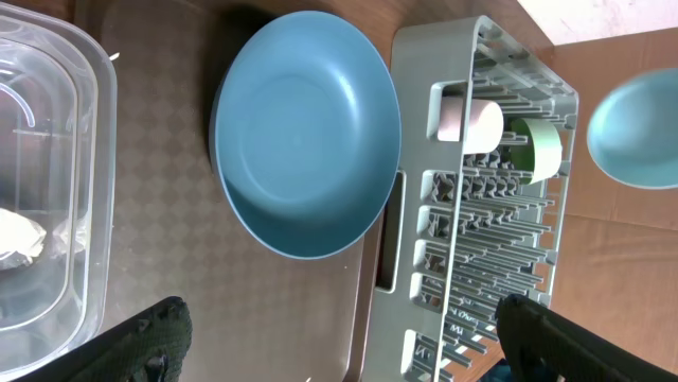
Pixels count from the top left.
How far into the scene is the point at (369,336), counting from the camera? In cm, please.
Depth: 43.7 cm.
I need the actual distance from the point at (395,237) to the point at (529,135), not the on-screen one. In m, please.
I get 0.300 m.
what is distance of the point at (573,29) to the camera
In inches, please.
About 29.9 in.
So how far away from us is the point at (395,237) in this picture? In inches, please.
That's 16.3 in.
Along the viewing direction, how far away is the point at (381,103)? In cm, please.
I'd say 34.8 cm.
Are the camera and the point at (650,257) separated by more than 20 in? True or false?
true
